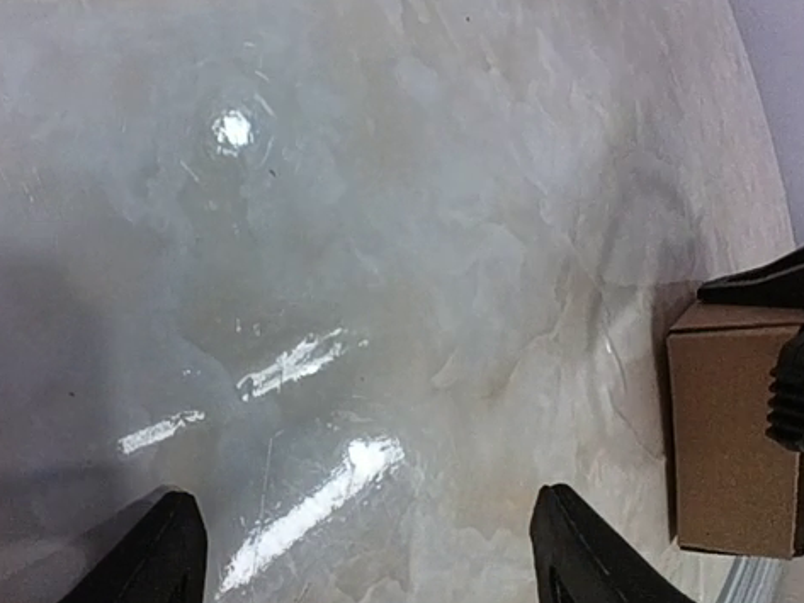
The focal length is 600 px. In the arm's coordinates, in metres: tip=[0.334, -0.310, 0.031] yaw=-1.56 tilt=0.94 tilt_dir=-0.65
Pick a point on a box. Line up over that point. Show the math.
Box: at (743, 491)
Where the gripper would land: (291, 497)
Gap right in the image ≈ 0.200 m
Gap up in the image ≈ -0.040 m
Image right, in the arm's axes = (cos(yaw), sin(yaw)) = (cos(-1.56), sin(-1.56)) = (0.011, -1.000)
Image up, in the arm's axes = (-sin(yaw), cos(yaw)) = (1.000, 0.011)
Move = gap right × image right + gap up × image up = 0.200 × (0.011, -1.000) + (-0.040) × (1.000, 0.011) = (-0.038, -0.200) m
New position = tip + move = (0.334, -0.310) + (-0.038, -0.200) = (0.296, -0.510) m
Length of the move = √((-0.038)² + (-0.200)²) = 0.204 m
Already lined up (within 0.02 m)? 0.204 ≥ 0.02, so no
